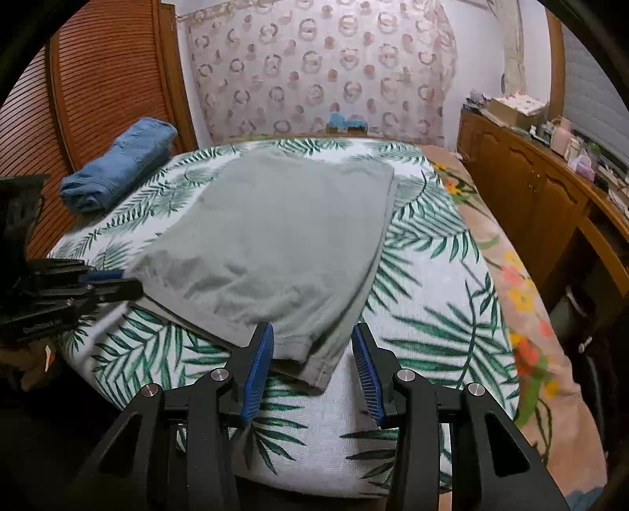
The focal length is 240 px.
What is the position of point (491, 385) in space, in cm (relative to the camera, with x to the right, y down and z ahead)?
(10.9, 7.1, 10.7)

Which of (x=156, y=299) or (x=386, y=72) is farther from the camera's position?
(x=386, y=72)

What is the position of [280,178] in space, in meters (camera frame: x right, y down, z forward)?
(-0.036, -0.102, 0.263)

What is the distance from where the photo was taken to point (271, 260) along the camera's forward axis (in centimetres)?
18.2

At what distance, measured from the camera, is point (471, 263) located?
0.585 feet

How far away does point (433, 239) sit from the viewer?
20.3 centimetres

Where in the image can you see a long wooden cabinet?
(531, 189)

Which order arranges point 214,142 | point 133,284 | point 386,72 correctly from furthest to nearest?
1. point 214,142
2. point 386,72
3. point 133,284

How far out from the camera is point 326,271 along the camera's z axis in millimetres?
174

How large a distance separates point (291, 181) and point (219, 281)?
5.79 inches

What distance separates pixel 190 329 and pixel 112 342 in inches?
3.14

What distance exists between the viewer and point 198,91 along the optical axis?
1667 millimetres

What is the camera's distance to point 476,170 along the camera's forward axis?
1.435 metres

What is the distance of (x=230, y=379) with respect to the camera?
76 millimetres

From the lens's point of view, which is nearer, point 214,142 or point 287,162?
point 287,162

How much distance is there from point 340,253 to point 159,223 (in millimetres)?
224

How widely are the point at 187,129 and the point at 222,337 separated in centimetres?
170.1

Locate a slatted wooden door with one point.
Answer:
(98, 79)

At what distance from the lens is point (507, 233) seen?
1.126 meters

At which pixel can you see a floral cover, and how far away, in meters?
[511, 275], 0.496 meters
